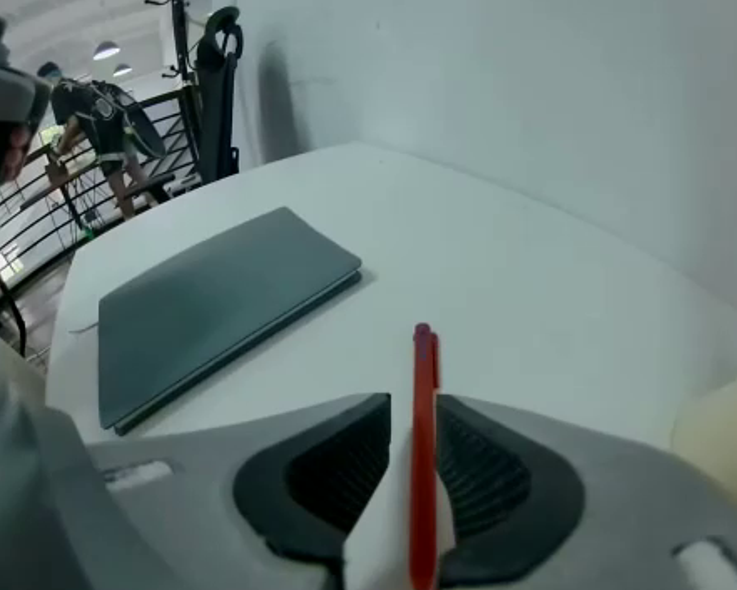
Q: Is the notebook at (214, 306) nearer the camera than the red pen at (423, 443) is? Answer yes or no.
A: No
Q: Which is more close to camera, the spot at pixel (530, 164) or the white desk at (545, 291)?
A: The white desk at (545, 291)
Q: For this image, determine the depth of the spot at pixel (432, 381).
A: 5.6 in
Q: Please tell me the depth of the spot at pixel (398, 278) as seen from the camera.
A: 8.6 in
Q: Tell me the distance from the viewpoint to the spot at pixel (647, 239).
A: 8.3 in
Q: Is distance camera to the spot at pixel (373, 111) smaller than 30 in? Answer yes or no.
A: Yes
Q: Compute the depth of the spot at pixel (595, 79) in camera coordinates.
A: 6.5 in
